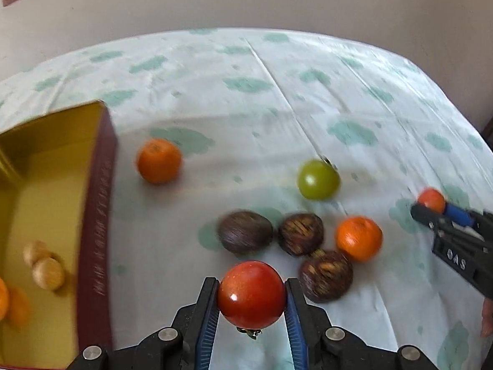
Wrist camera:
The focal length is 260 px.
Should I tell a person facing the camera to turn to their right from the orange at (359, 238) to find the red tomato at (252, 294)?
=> yes
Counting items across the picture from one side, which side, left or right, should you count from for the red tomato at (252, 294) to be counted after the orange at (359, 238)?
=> right
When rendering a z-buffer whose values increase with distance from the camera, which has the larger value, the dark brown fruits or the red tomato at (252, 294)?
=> the dark brown fruits
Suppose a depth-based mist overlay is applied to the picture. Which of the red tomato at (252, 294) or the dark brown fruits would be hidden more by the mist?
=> the dark brown fruits
